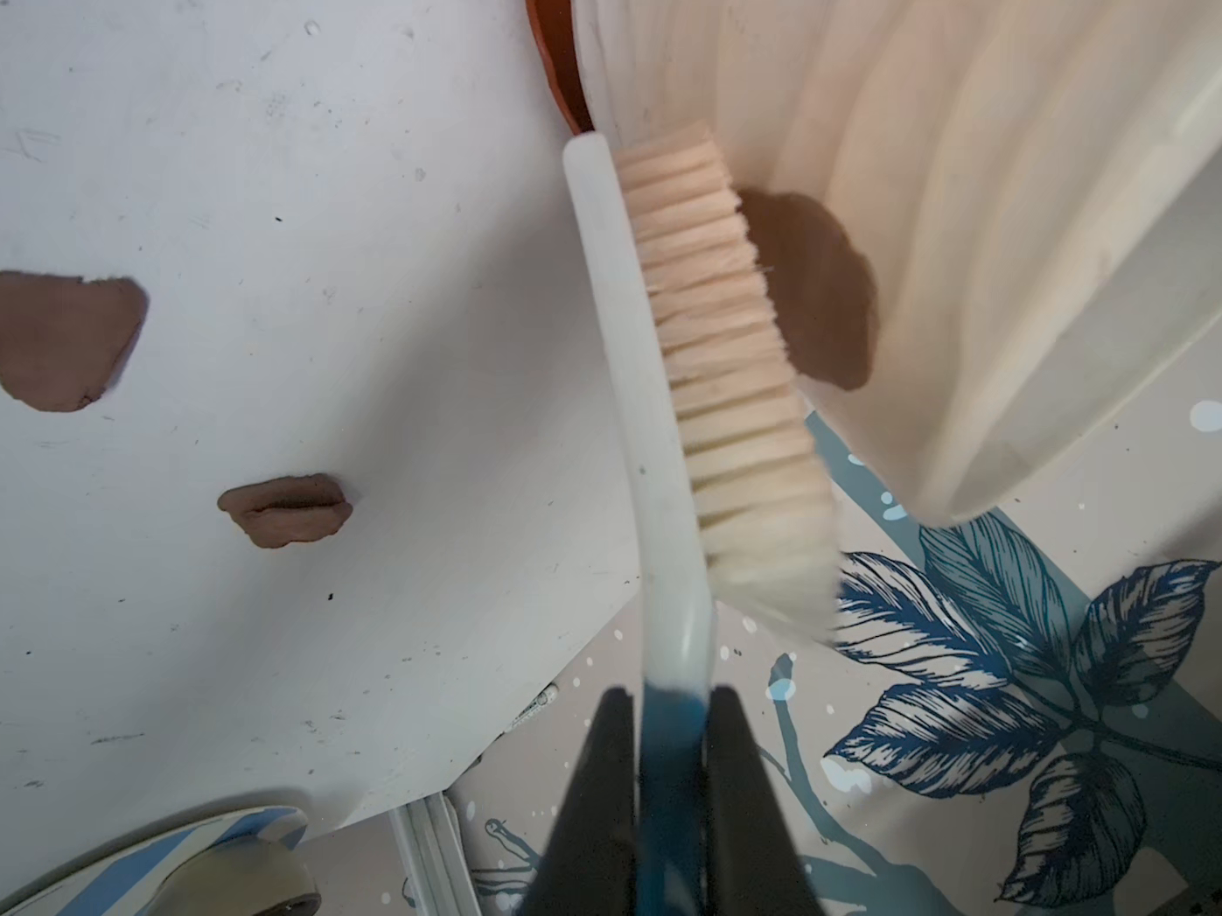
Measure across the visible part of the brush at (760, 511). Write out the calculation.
Real size ~ 2.8 cm
Edge pixels: (636, 523), (833, 504)
Size in the image = sqrt((833 - 636)**2 + (523 - 504)**2) = 198 px
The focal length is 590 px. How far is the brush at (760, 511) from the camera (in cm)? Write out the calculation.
Distance from the camera = focal length * real size / size in the image = 590 * 2.8 / 198 = 8.3 cm
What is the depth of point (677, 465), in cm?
8.4
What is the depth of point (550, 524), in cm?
39.8
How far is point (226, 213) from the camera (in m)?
0.172
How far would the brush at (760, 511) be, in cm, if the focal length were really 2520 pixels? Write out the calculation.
Distance from the camera = focal length * real size / size in the image = 2520 * 2.8 / 198 = 35.6 cm
